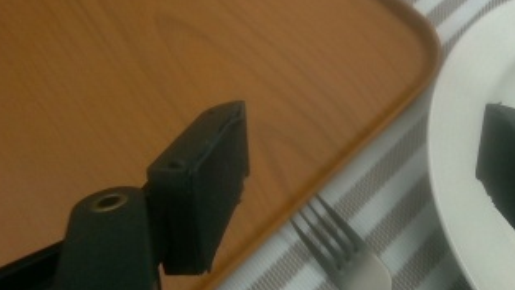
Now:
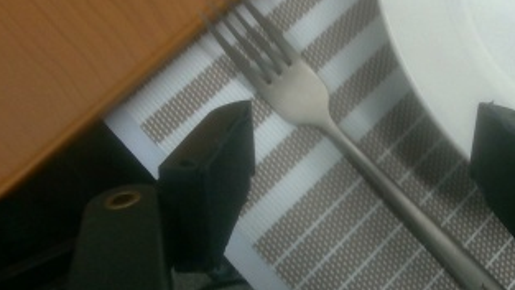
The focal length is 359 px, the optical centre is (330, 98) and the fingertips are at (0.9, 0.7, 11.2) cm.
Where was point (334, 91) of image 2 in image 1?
[395, 274]
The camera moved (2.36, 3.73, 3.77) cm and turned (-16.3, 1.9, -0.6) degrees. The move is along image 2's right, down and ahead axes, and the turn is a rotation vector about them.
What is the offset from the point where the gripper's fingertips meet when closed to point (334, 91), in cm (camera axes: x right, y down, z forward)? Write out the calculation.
In image 1: (395, 274)
Lens distortion: small
Corrected for the turn = (395, 274) rotated by (16.3, -1.9, 0.6) degrees = (376, 160)
Shift in y = 160 − 91 = 69 px
Pixels from centre = 160 − 98 = 62 px
Depth = (focal length × move down − pixels from centre × move ahead) ÷ shift = (359 × 3.73 − 62 × 3.77) ÷ 69 = (1339.07 − 233.74) ÷ 69 = 1105.33 ÷ 69 = 16.0 cm
Right of the camera = (x − centre x) × depth ÷ focal length = (334 − 330) × 16.0 ÷ 359 = 0.2 cm
Down from the camera = (y − centre y) × depth ÷ focal length = (91 − 98) × 16.0 ÷ 359 = -0.3 cm
Offset = (right, down, depth) − fingertips = (0.2, -0.3, 16.0) − (0.9, 0.7, 11.2) = (-0.7, -1.0, 4.8) cm
Between the fingers? no
